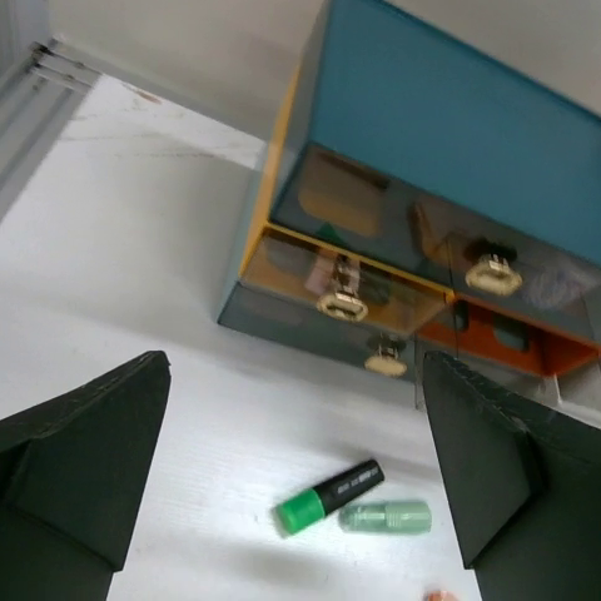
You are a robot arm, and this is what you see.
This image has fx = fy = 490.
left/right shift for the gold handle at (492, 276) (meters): right by 0.138
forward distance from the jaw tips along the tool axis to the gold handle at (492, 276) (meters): 0.159
